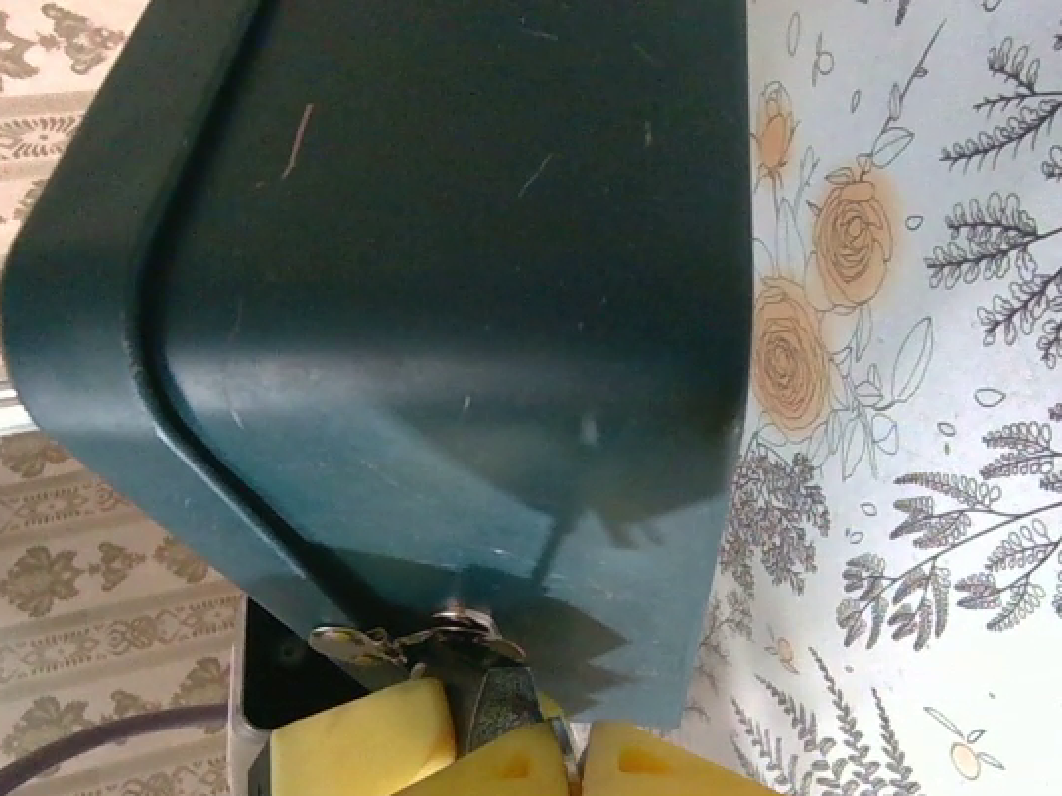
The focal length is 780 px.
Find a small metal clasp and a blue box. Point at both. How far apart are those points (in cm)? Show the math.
Small metal clasp: pixel (409, 640), depth ~ 13.4 cm
Blue box: pixel (459, 298), depth ~ 7.4 cm
Gap across the image ~ 4.8 cm
Depth gap = 13.4 - 7.4 = 6.0 cm
Distance = sqrt(gap across the image**2 + depth gap**2) = sqrt(4.8**2 + 6.0**2) = 7.7 cm
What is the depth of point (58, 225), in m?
0.079
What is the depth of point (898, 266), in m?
0.156
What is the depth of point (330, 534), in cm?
10.1
